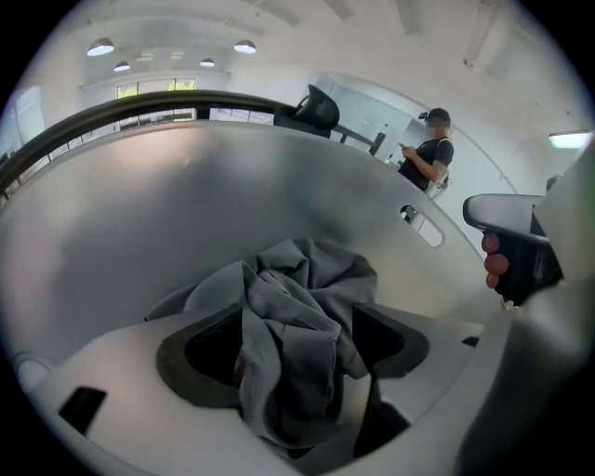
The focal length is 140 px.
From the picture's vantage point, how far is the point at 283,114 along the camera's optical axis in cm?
44.8

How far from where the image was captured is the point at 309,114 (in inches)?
19.74

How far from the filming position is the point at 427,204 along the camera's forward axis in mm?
160

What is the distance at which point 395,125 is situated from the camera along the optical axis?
3015mm

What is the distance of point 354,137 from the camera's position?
1.414 m

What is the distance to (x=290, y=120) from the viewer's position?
48.6 cm

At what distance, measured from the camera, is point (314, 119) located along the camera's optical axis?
22.11 inches

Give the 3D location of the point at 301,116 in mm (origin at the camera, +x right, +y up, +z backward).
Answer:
(11, 498, -483)

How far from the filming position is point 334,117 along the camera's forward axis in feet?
2.071

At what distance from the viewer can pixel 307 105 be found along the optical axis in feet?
1.441
